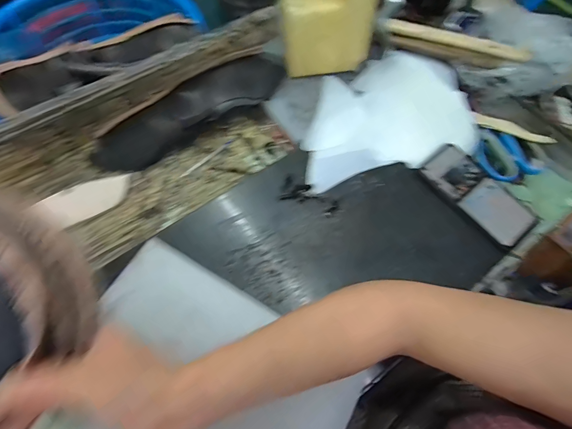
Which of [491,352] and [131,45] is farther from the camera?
[131,45]

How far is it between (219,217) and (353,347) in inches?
10.46

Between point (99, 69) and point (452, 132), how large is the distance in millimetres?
656

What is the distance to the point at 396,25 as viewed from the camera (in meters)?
0.532

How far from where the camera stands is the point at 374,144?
0.498 m

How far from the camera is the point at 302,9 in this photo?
18.30 inches

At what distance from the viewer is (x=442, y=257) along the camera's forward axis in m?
0.437

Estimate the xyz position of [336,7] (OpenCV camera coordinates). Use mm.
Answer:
(69, -288, 453)

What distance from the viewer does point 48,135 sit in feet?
1.534

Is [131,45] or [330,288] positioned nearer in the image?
[330,288]

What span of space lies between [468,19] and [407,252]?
41.1cm

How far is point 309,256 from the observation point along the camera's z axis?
42.3cm

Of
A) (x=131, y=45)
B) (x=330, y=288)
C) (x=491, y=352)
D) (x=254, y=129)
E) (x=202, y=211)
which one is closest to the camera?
(x=491, y=352)

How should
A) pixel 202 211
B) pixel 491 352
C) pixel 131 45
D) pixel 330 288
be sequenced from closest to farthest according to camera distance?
pixel 491 352 < pixel 330 288 < pixel 202 211 < pixel 131 45

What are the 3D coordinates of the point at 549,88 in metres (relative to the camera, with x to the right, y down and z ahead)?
(0.414, -0.198, 0.514)

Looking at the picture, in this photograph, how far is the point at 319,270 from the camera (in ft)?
1.364

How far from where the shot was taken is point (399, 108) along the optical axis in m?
0.504

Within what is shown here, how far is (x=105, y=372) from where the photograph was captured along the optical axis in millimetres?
221

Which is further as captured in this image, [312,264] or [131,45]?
[131,45]

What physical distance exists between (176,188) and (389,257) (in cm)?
32.5

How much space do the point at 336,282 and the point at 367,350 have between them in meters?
0.142

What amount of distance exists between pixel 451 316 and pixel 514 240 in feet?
0.821

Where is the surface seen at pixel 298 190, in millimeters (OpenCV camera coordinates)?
(18, -34, 462)
